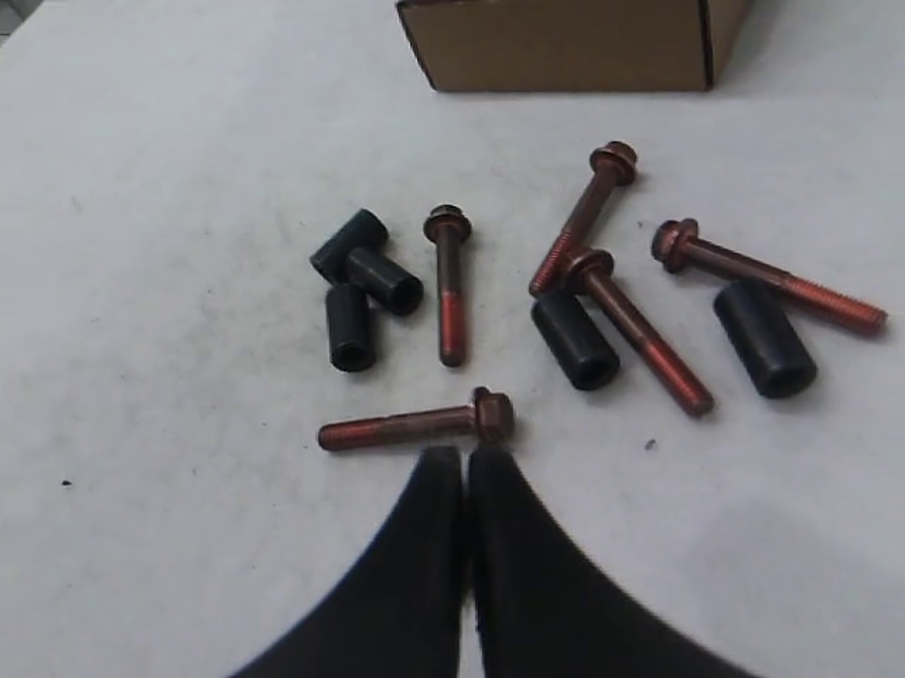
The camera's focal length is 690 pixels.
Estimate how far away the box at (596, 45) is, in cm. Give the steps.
Actual size ≈ 15.3 cm
Endpoints: (412, 45), (731, 45)
Size in the image = 731 - 412 = 319 px
Distance from the camera = focal length * actual size / size in the image = 690 * 15.3 / 319 = 33.1 cm
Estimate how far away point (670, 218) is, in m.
0.268
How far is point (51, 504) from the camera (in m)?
0.286
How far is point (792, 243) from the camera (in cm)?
24.2
